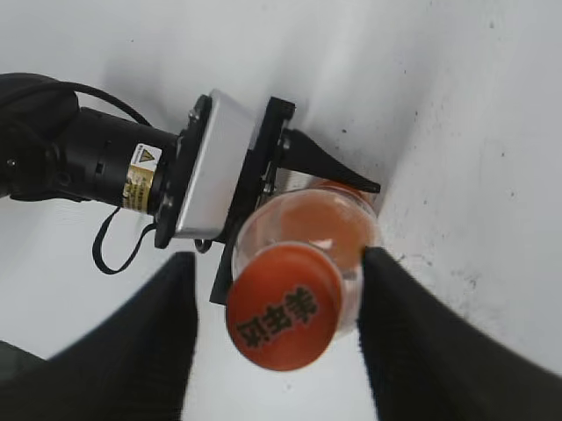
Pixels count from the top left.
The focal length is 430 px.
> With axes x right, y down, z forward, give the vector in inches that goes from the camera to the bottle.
0.2, 0.8, 4.6
